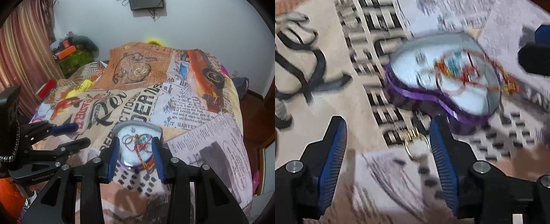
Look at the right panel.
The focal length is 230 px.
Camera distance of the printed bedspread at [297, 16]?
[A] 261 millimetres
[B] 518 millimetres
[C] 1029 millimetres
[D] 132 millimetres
A
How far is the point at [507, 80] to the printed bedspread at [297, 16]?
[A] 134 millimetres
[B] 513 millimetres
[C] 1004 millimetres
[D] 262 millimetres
D
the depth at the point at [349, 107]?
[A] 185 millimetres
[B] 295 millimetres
A
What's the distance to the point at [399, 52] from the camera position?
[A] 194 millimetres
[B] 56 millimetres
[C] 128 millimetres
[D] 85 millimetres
A
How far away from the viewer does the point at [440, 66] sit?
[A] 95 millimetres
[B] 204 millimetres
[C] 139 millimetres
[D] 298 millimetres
B
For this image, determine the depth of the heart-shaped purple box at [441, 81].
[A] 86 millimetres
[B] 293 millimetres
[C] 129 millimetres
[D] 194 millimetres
D
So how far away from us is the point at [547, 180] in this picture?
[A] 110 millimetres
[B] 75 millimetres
B
